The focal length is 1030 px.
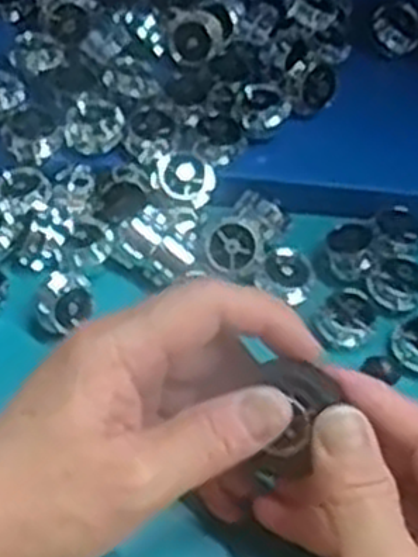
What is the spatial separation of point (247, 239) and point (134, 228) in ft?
0.15

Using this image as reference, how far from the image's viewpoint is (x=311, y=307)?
43.9cm

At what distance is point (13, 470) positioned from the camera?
0.30 m

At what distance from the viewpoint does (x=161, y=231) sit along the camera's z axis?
43.5 centimetres

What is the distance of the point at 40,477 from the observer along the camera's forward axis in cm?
30.1

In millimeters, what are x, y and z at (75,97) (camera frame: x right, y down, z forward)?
(-59, -78, 456)

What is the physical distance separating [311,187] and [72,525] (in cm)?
21.4

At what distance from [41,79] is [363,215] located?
0.15 metres

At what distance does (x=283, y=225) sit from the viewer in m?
0.46

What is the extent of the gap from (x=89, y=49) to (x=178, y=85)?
42mm

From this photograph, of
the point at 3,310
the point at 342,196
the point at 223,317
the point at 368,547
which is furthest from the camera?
the point at 342,196

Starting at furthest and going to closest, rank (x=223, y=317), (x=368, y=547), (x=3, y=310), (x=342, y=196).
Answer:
(x=342, y=196)
(x=3, y=310)
(x=223, y=317)
(x=368, y=547)

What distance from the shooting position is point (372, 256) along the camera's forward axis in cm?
45.5

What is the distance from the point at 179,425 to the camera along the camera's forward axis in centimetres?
31.9

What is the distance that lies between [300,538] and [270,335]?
7.4 centimetres

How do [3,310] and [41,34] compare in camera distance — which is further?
[41,34]

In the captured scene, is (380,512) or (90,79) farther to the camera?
(90,79)

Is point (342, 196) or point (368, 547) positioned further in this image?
point (342, 196)

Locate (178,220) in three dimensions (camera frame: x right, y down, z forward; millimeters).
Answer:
(-14, -24, 444)

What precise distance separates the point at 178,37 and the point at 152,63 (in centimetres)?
2.4

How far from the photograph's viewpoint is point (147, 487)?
0.30 metres

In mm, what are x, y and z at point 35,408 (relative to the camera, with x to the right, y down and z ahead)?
(-53, 40, 311)

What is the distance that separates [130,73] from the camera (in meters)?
0.47
